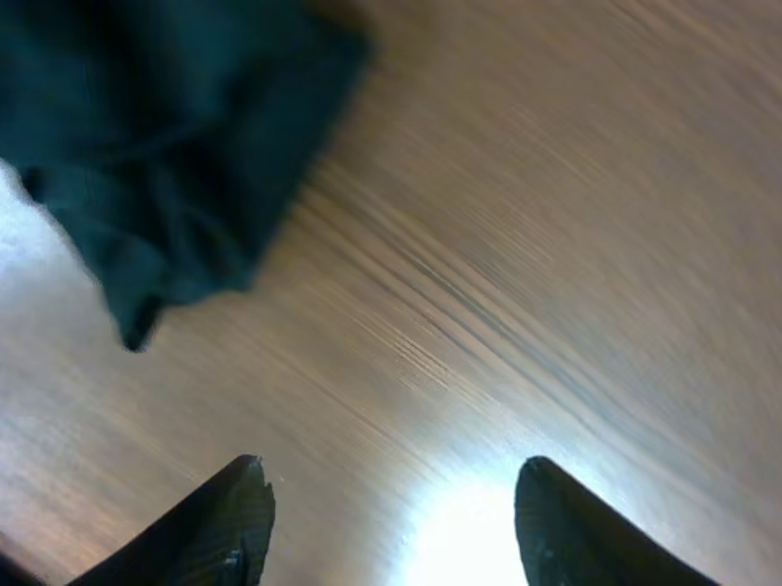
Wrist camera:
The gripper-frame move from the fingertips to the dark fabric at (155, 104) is 0.11 m to the left, 0.05 m up and 0.17 m forward.
